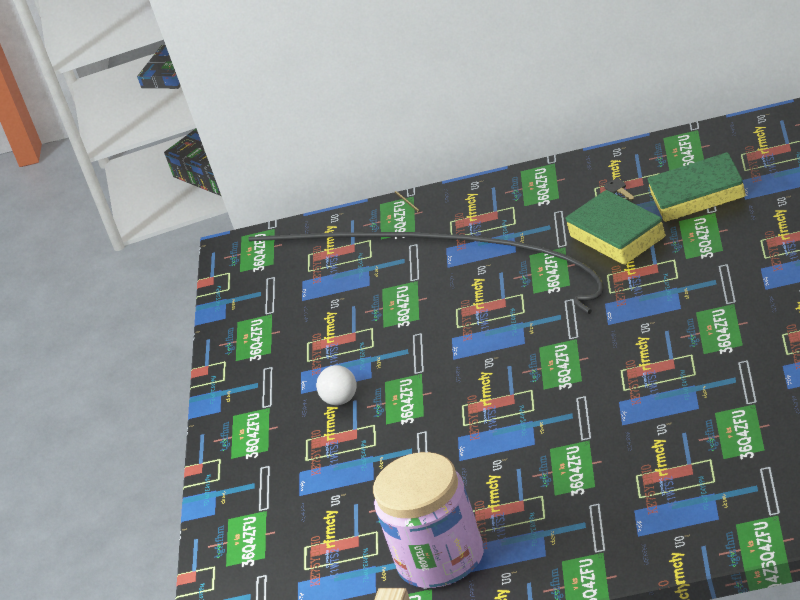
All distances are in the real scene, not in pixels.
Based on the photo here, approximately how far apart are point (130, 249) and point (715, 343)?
1.849 m

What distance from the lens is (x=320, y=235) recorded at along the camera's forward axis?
3122mm

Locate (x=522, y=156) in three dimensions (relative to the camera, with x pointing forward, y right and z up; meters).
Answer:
(3.411, 0.157, 0.184)

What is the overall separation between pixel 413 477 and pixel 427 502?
0.139 ft

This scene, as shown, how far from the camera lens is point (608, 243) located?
2926 millimetres

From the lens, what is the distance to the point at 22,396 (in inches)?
165.06

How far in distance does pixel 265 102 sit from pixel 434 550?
961mm

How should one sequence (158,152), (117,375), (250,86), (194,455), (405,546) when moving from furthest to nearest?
(158,152)
(117,375)
(250,86)
(194,455)
(405,546)

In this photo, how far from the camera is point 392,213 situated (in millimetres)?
3127

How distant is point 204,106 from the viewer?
3.357 m

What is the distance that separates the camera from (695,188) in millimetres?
2963

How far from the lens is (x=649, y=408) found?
2721 millimetres

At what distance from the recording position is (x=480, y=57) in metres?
3.323

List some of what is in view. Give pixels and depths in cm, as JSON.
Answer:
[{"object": "sponge", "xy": [615, 227], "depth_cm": 293.9}, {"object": "ball", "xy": [336, 385], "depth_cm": 283.3}]

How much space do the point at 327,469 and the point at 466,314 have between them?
0.875ft

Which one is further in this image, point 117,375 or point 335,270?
point 117,375

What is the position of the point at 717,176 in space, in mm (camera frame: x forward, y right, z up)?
(2970, 355, 138)
